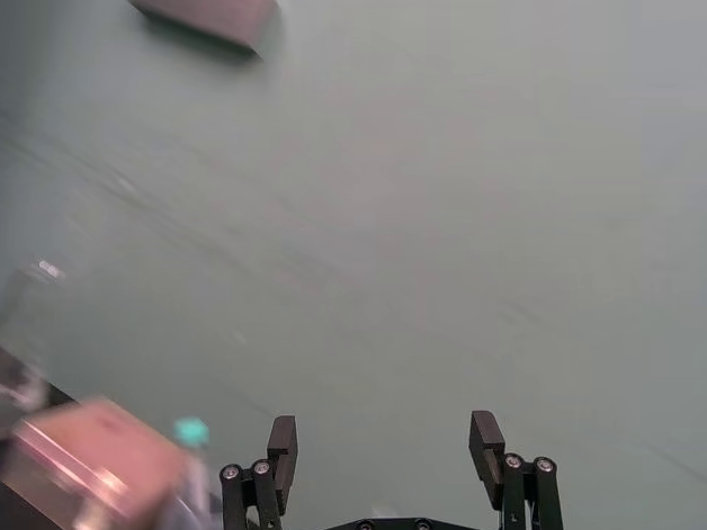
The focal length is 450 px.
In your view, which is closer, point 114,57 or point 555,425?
point 555,425

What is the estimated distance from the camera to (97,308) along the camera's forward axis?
21.55 inches

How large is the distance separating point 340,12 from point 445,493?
50.3 cm

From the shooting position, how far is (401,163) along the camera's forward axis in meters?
0.448

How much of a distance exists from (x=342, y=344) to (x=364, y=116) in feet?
0.783

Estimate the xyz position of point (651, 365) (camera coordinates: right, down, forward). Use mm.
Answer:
(265, 89, 387)

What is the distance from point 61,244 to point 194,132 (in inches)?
9.14

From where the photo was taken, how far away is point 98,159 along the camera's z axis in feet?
1.793

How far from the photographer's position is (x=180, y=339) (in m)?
0.518

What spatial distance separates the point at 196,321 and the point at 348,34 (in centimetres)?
35.6

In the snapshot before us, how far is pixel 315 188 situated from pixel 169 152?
18.8 cm

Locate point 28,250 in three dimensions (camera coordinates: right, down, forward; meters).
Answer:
(-0.422, -0.019, 0.575)

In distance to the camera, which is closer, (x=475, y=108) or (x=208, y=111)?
(x=475, y=108)

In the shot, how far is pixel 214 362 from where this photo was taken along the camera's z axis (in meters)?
0.506

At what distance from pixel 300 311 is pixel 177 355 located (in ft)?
0.537

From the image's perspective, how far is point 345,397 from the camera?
18.34 inches

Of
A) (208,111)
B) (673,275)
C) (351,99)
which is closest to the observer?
(673,275)

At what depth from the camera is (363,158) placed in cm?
45.9

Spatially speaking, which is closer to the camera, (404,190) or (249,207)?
(404,190)

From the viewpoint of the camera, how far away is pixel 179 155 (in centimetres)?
51.7

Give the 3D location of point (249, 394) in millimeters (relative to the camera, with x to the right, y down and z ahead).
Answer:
(-116, 145, 494)

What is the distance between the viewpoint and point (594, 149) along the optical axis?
396 millimetres

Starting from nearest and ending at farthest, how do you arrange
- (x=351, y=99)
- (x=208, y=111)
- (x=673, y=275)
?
1. (x=673, y=275)
2. (x=351, y=99)
3. (x=208, y=111)
